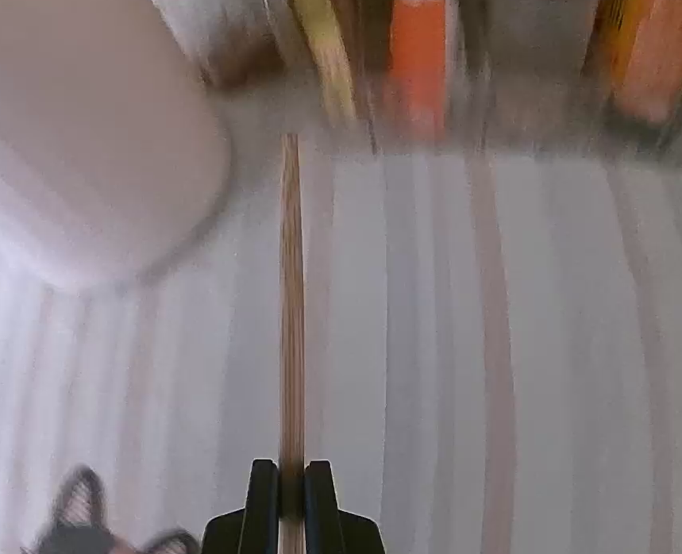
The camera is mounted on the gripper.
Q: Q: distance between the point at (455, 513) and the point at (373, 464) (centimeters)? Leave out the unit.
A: 3.5
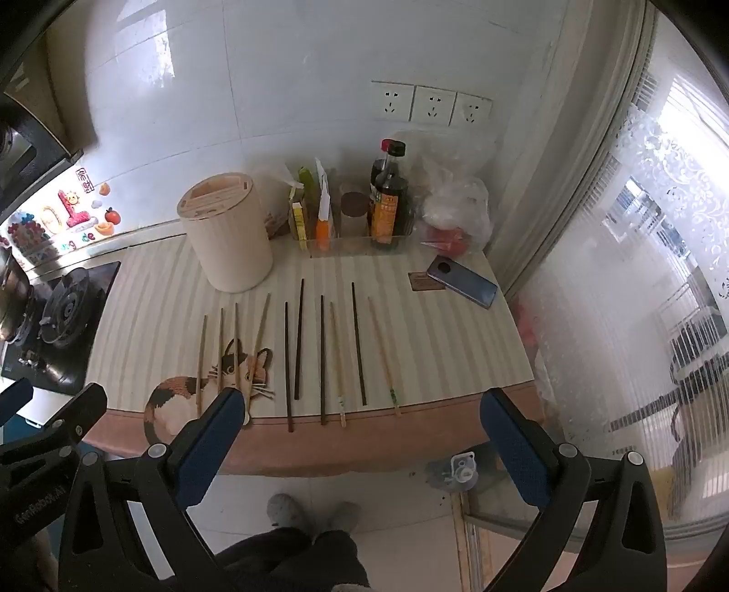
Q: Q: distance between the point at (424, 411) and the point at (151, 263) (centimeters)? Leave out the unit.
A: 70.5
